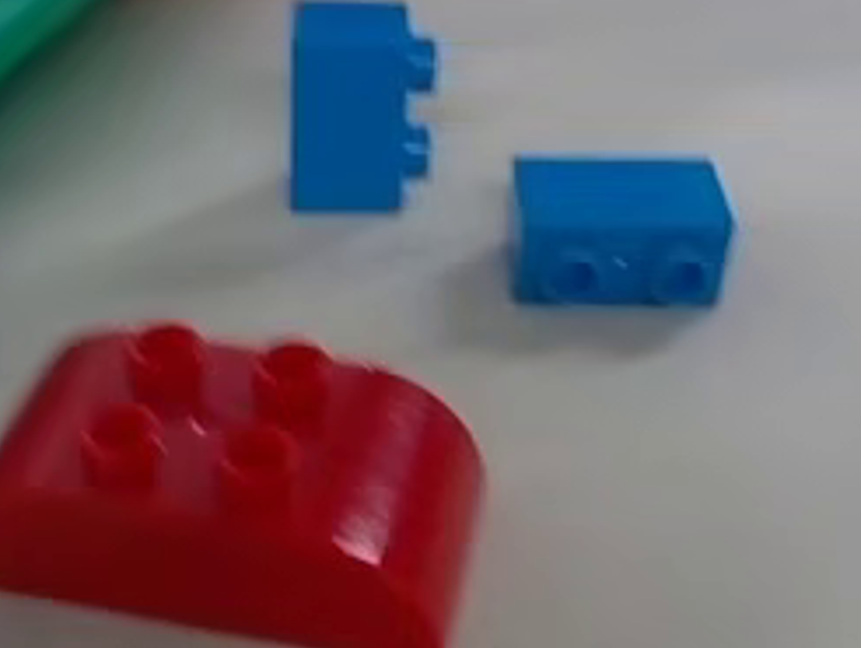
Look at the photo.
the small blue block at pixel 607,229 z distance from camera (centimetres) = 19.7
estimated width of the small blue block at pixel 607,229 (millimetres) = 22
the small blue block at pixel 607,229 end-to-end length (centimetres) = 3.1
